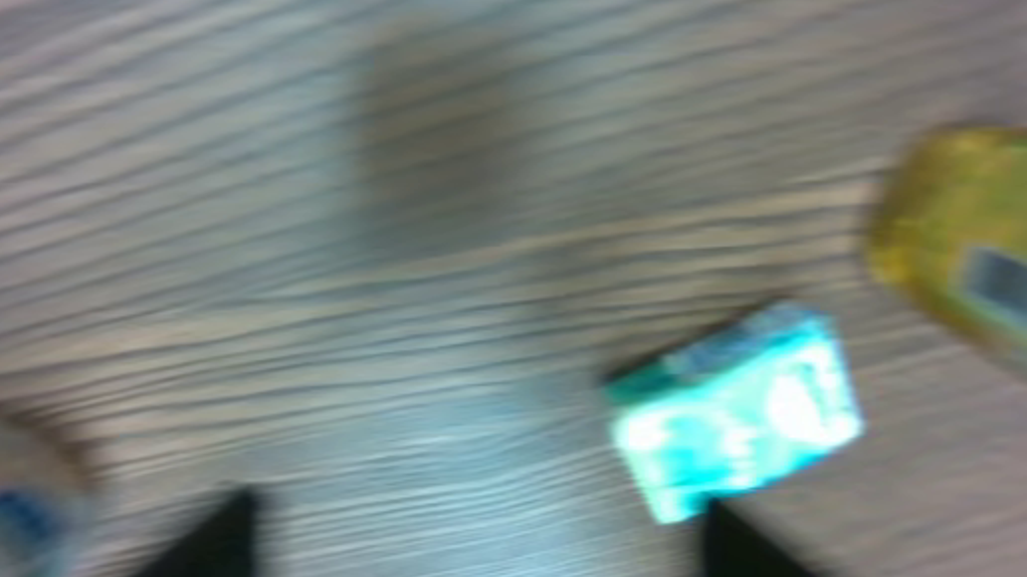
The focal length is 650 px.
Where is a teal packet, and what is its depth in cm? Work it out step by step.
Location: (737, 408)
Endpoints: (702, 339), (770, 483)
Span in the image = √((770 - 702)² + (483 - 339)²) = 159 px
Physical span ≈ 5.2 cm
Distance = focal length · physical span / span in the image = 650 · 5.2 / 159 = 21.3 cm
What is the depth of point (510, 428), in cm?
23.7
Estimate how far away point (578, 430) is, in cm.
24.0
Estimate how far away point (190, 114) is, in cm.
18.9
